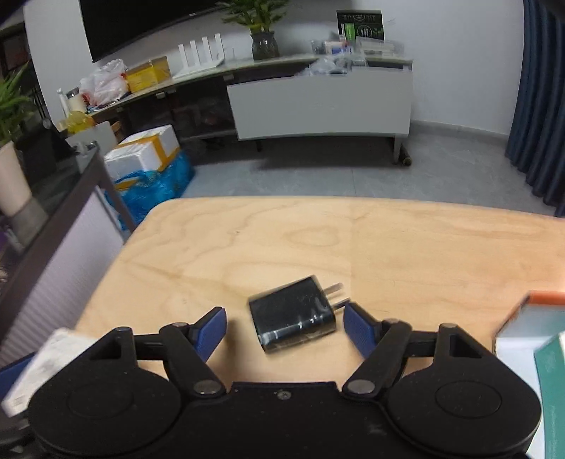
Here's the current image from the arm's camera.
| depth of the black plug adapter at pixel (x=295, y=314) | 140 mm |
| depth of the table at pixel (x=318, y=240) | 205 mm |
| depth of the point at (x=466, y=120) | 1024 mm |
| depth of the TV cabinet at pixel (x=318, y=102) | 726 mm |
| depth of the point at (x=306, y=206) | 235 mm |
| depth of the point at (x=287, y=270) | 188 mm |
